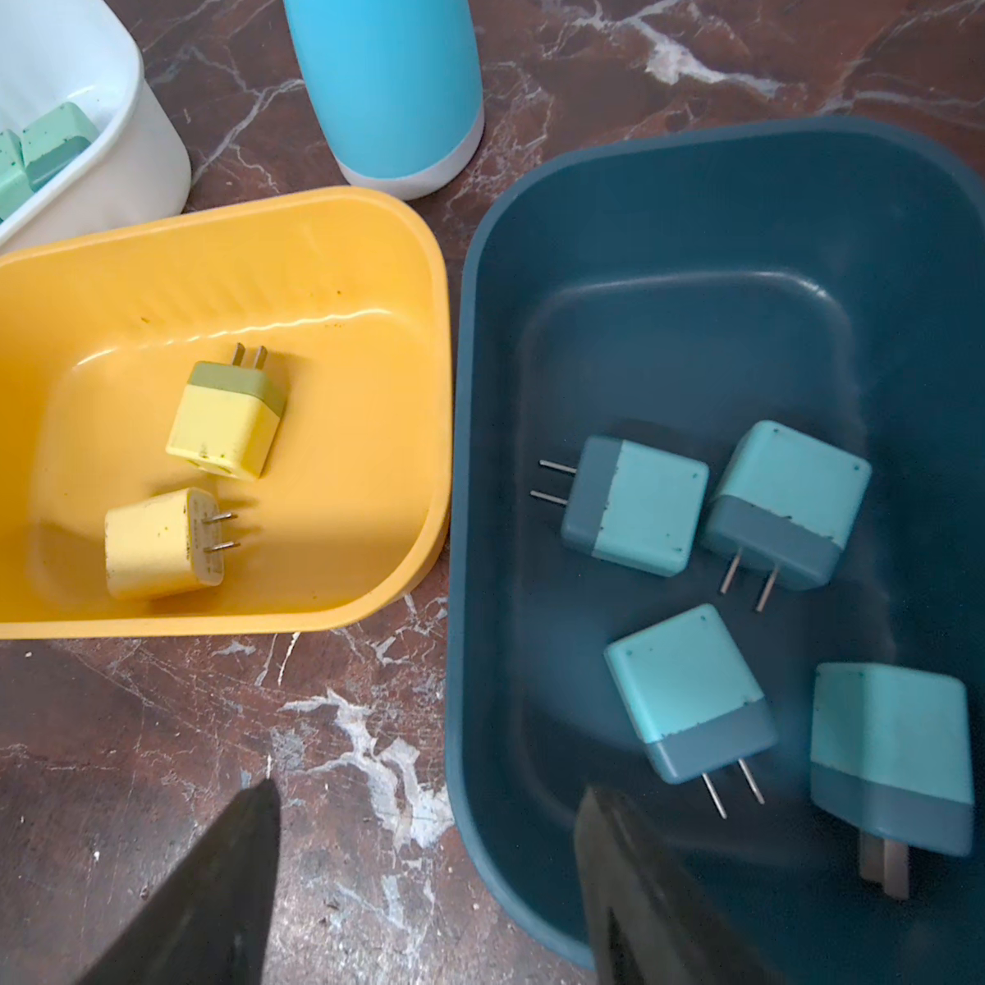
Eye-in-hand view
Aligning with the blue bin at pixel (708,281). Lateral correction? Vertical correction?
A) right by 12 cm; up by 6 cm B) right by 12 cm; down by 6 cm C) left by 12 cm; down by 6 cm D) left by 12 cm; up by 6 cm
A)
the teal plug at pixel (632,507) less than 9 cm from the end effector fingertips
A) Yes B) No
B)
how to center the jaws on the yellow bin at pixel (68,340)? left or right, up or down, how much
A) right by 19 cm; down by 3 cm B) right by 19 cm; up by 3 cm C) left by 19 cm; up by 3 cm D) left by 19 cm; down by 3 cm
C)
